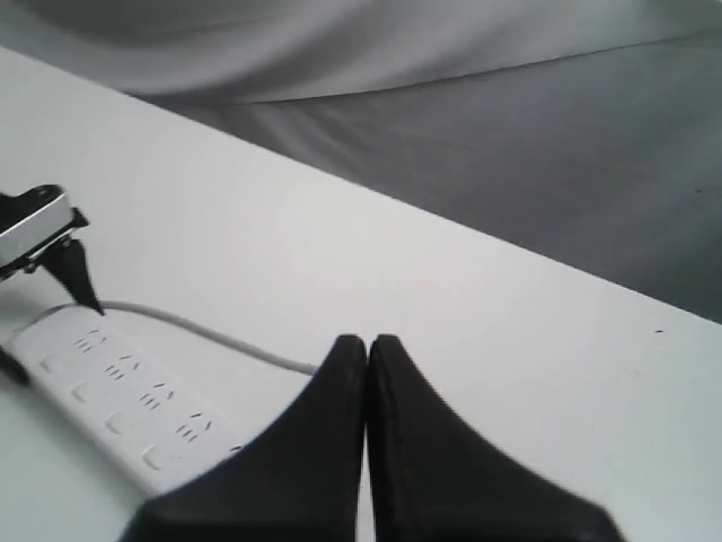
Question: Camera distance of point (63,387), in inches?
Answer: 16.8 in from the camera.

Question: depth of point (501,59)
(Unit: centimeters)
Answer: Close to 105.7 cm.

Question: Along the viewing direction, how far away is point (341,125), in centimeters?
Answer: Approximately 129.6 cm.

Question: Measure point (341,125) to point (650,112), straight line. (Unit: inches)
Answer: Roughly 25.0 in.

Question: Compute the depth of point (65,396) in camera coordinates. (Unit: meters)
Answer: Depth: 0.421 m.

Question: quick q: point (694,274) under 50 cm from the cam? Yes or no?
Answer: No.

